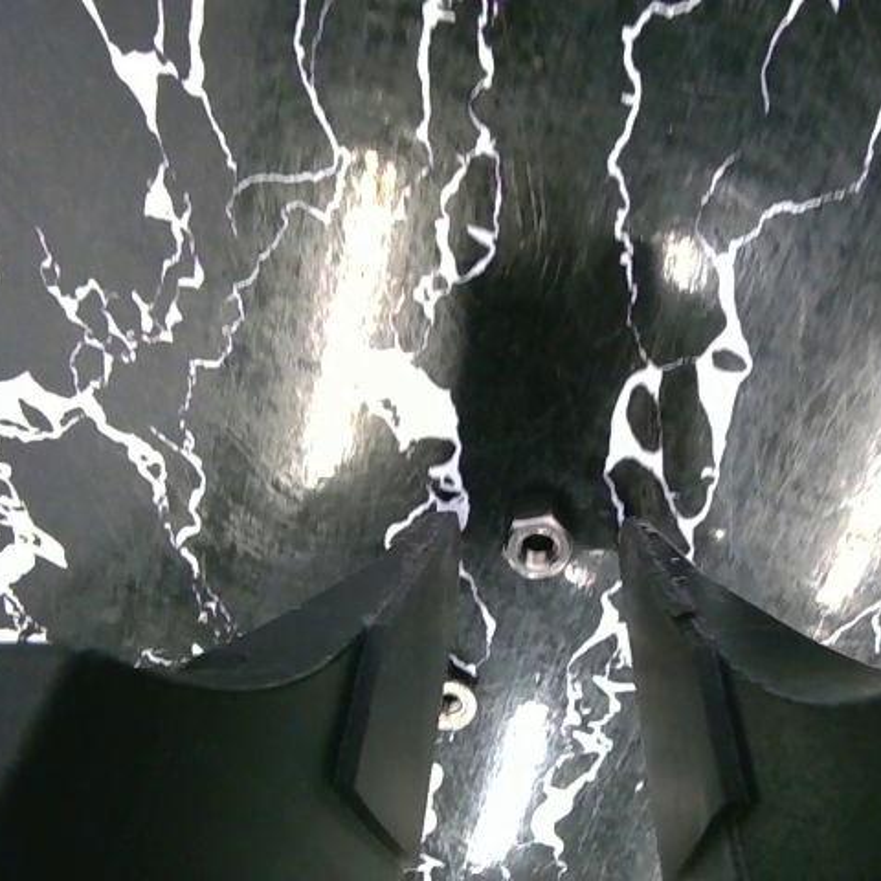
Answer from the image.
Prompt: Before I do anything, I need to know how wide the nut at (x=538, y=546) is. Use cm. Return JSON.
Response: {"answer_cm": 1.4}

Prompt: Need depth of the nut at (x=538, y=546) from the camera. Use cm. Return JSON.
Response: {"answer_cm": 15.2}

